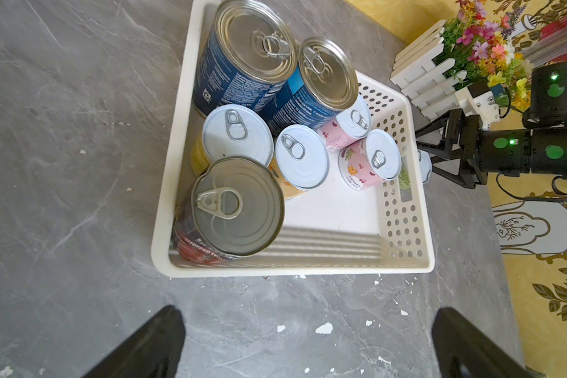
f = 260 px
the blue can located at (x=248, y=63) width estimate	8.2cm
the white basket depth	39.7cm
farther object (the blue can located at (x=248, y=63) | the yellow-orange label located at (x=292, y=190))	The yellow-orange label
